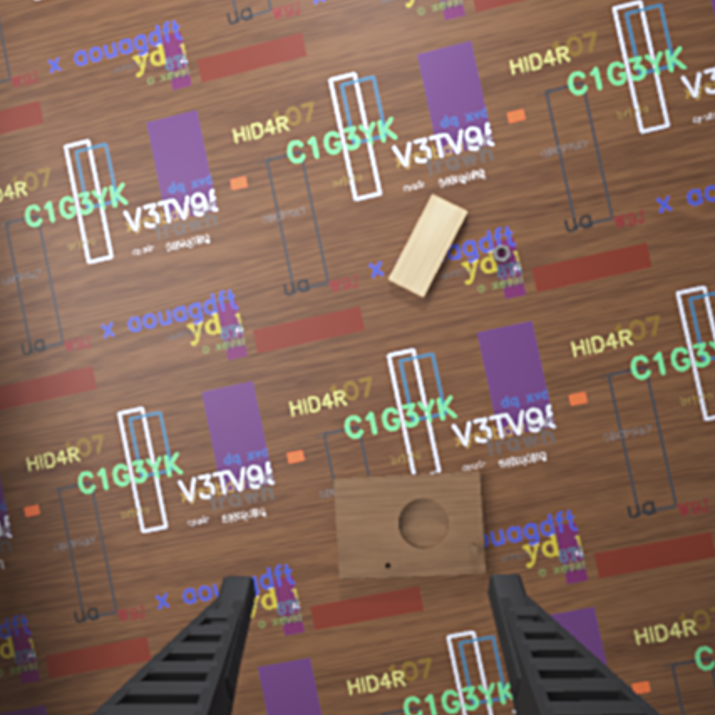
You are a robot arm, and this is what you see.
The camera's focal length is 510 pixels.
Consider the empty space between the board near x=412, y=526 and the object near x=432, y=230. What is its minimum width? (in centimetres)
15.0 centimeters

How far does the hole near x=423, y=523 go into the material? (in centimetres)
0.8 centimeters

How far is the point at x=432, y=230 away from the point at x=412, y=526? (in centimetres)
25.3 centimeters

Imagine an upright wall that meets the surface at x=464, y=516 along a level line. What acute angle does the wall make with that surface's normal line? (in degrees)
0°

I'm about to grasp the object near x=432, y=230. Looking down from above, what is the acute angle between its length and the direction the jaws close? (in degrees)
62°

